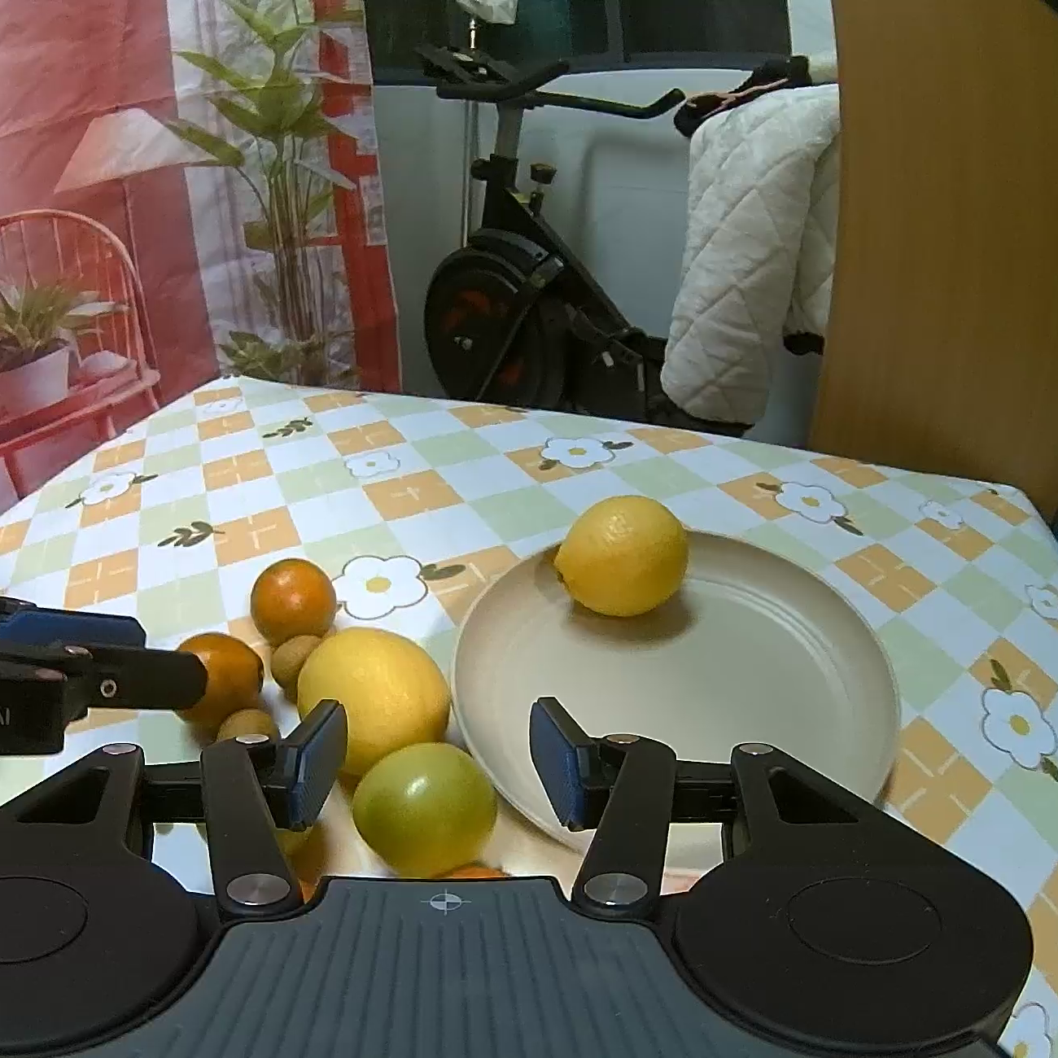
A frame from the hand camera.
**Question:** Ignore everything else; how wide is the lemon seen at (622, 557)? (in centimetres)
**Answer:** 6.2 centimetres

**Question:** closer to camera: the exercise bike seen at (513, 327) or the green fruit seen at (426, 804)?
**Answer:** the green fruit

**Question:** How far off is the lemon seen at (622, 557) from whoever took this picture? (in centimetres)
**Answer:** 25.9 centimetres

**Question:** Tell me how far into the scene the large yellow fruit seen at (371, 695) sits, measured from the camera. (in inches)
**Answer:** 8.2 inches

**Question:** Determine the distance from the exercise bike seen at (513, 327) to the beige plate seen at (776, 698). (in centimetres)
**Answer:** 113.6 centimetres

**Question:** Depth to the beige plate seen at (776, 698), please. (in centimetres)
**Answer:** 23.3 centimetres

